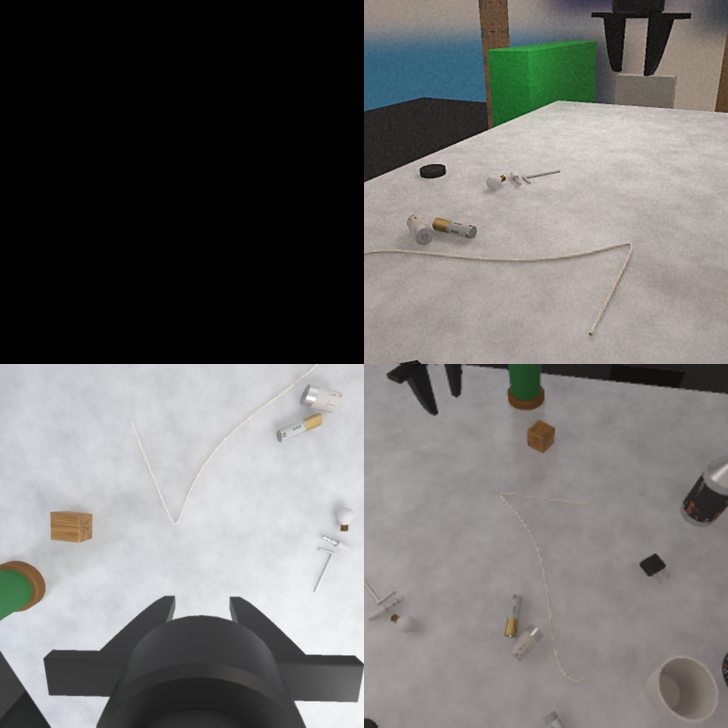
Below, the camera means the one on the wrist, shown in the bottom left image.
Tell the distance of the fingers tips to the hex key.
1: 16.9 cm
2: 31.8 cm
2
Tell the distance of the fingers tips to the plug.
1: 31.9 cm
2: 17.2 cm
1
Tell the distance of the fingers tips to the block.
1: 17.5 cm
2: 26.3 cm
2
